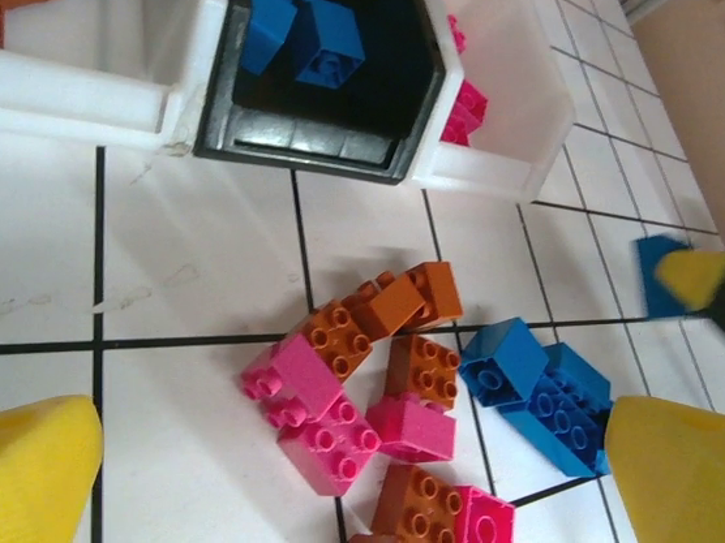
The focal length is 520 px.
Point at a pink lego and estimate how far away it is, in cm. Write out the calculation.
Location: (330, 451)
Edge pixels: (299, 472), (365, 421)
Size in the image = √((365 - 299)² + (472 - 421)²) = 83 px
Actual size ≈ 3.6 cm
Depth = focal length · actual size / size in the image = 520 · 3.6 / 83 = 22.6 cm
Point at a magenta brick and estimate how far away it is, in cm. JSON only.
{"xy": [487, 517], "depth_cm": 24.5}
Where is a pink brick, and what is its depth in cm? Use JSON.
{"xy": [415, 431], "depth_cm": 23.1}
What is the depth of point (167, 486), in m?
0.196
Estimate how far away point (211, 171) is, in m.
0.260
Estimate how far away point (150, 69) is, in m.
0.246
